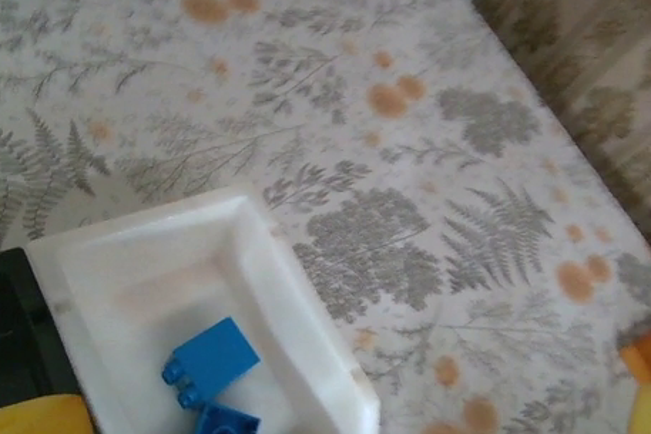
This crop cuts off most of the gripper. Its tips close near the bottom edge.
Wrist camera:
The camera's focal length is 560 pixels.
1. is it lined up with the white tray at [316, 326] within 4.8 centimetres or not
nope
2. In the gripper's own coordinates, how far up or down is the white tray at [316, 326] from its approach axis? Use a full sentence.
For the arm to point straight at the white tray at [316, 326], its up/down shift in the gripper's frame is 10.7 centimetres down.
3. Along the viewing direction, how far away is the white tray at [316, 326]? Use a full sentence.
The camera sees the white tray at [316, 326] at a depth of 29.0 centimetres.
